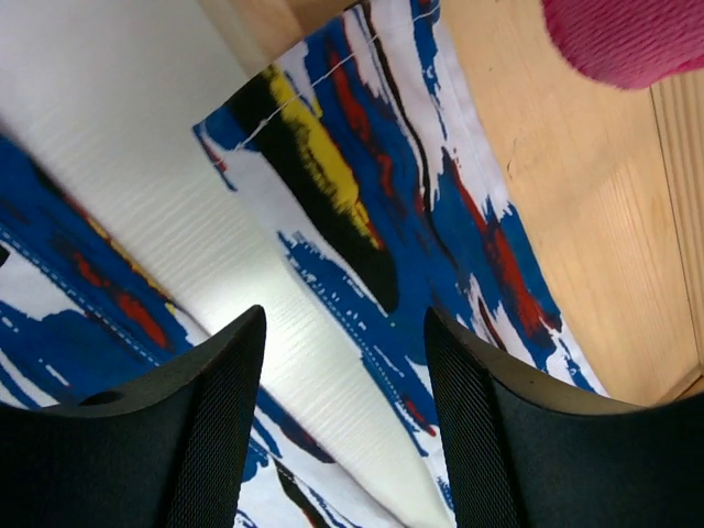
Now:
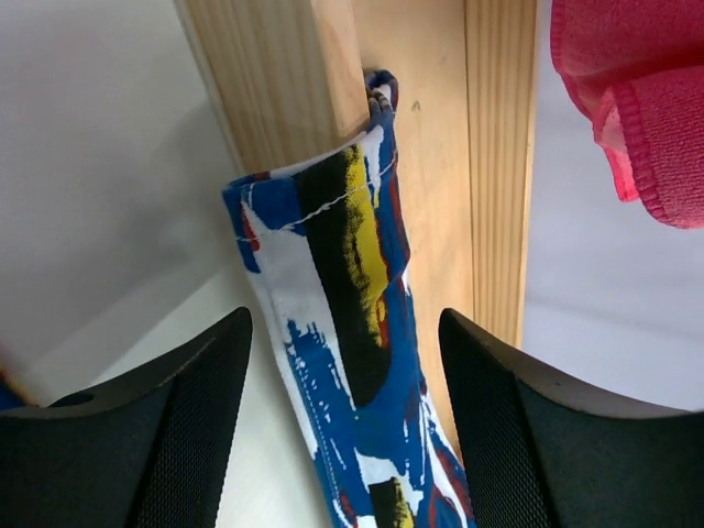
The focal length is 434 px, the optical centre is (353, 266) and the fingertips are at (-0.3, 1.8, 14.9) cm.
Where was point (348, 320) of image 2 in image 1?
[336, 226]
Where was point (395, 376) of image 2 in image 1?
[405, 276]
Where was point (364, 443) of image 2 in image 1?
[414, 352]
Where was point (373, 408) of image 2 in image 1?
[403, 312]
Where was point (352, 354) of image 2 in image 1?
[358, 261]
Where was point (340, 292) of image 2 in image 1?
[314, 200]
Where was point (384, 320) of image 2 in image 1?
[369, 222]
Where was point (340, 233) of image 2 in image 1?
[293, 146]
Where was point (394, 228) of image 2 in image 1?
[350, 132]
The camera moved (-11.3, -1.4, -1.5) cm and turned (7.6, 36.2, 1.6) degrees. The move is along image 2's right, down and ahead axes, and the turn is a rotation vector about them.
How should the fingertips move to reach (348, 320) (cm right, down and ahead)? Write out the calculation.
In image 1: (336, 226)
Lens distortion: small
Corrected for the turn = (336, 226) rotated by (-7.6, -36.2, -1.6) degrees = (8, 288)
Disparity in x = 8 - 348 = -340 px
Pixels from centre = 8 - 353 = -345 px
Depth = (focal length × move right - pixels from centre × move ahead) / disparity = (434 × (-11.3) - (-345) × (-1.5)) / (-340) = (-4904.2 - 517.5) / (-340) = -5421.7 / (-340) = 15.9 cm
Right of the camera = (x - centre x) × depth / focal length = (348 - 353) × 15.9 / 434 = -0.2 cm
Down from the camera = (y - centre y) × depth / focal length = (320 - 266) × 15.9 / 434 = 2.0 cm
Offset = (right, down, depth) - fingertips = (-0.2, 2.0, 15.9) - (-0.3, 1.8, 14.9) = (0.1, 0.2, 1.0) cm
If I closed now, would that point be between the fingertips? yes
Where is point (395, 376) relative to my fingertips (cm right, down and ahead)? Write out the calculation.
In image 1: (405, 276)
Lens distortion: small
Corrected for the turn = (405, 276) rotated by (-7.6, -36.2, -1.6) degrees = (108, 344)
Disparity in x = 108 - 395 = -287 px
Pixels from centre = 108 - 353 = -245 px
Depth = (focal length × move right - pixels from centre × move ahead) / disparity = (434 × (-11.3) - (-245) × (-1.5)) / (-287) = (-4904.2 - 367.5) / (-287) = -5271.7 / (-287) = 18.4 cm
Right of the camera = (x - centre x) × depth / focal length = (395 - 353) × 18.4 / 434 = 1.8 cm
Down from the camera = (y - centre y) × depth / focal length = (376 - 266) × 18.4 / 434 = 4.7 cm
Offset = (right, down, depth) - fingertips = (1.8, 4.7, 18.4) - (-0.3, 1.8, 14.9) = (2.1, 2.9, 3.5) cm
If I closed now, would that point be between the fingertips? no
